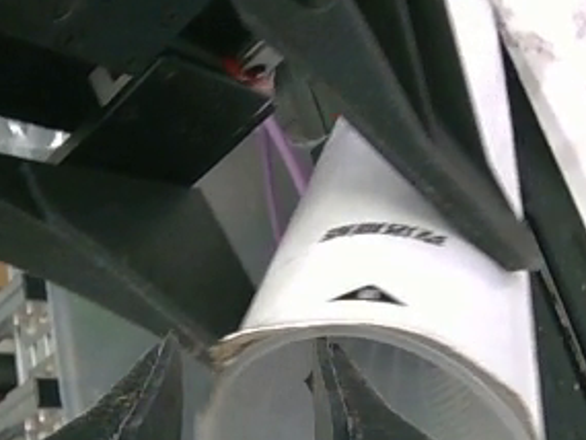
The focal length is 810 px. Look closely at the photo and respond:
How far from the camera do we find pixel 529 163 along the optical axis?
0.465 m

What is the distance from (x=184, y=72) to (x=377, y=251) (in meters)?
0.071

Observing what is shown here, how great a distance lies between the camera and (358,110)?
0.539 ft

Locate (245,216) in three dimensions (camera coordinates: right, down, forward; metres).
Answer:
(-0.037, -0.002, 0.622)

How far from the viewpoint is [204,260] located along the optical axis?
8.61 inches

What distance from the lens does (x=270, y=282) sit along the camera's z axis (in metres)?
0.175

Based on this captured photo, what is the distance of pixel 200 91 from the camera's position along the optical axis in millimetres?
208

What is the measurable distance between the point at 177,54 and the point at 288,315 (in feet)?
0.264

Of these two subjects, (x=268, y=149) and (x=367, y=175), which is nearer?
(x=367, y=175)

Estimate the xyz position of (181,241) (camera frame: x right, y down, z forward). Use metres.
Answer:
(-0.030, 0.006, 0.217)

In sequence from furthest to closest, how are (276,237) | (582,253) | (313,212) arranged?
(276,237) → (582,253) → (313,212)

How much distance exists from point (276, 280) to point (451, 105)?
6.2cm

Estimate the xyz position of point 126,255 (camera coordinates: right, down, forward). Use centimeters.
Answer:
(-4.0, 0.9, 19.4)

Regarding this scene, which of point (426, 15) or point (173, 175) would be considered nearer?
point (426, 15)

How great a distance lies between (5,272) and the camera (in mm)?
1975

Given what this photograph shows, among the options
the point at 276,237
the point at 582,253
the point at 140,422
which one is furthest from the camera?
the point at 276,237

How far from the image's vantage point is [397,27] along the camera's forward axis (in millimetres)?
182

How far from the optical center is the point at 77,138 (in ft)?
0.670

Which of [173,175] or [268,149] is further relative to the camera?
[268,149]

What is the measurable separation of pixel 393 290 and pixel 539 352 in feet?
1.046

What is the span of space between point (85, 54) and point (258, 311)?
0.224 feet

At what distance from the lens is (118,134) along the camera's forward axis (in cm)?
20.7

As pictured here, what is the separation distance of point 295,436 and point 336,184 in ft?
0.215
